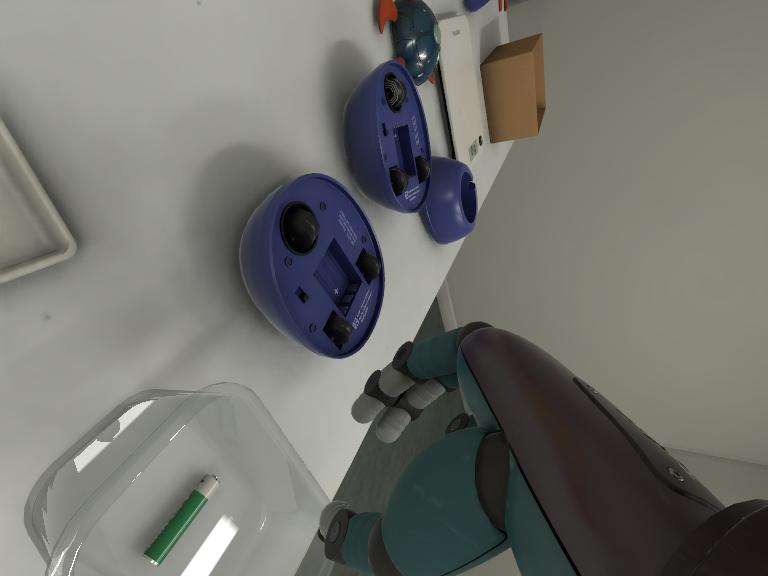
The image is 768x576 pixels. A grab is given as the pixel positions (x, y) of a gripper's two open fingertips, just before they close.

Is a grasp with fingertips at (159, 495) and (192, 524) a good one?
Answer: Yes

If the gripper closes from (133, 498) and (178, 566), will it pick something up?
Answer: Yes

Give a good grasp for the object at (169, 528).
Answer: [[148, 494], [196, 529]]

